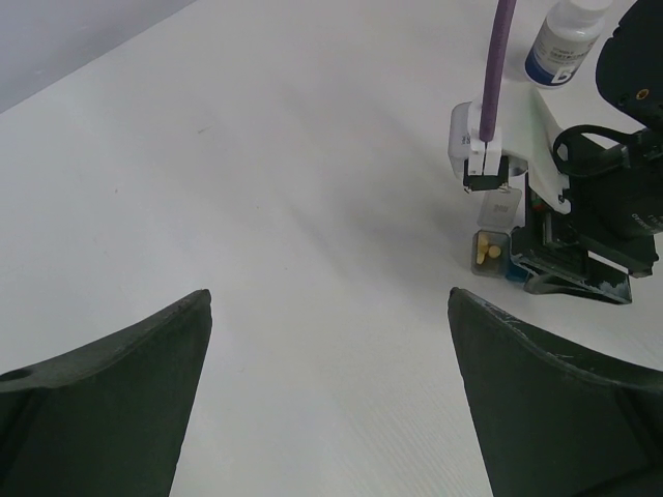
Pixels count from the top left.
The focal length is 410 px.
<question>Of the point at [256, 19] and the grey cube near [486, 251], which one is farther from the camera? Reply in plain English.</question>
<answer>The point at [256, 19] is deeper.</answer>
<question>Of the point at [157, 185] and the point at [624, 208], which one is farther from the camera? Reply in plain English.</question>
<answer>The point at [157, 185] is deeper.</answer>
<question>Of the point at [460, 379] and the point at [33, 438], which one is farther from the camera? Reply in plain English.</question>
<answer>The point at [460, 379] is deeper.</answer>
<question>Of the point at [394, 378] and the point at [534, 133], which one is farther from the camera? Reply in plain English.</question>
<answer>The point at [394, 378] is deeper.</answer>
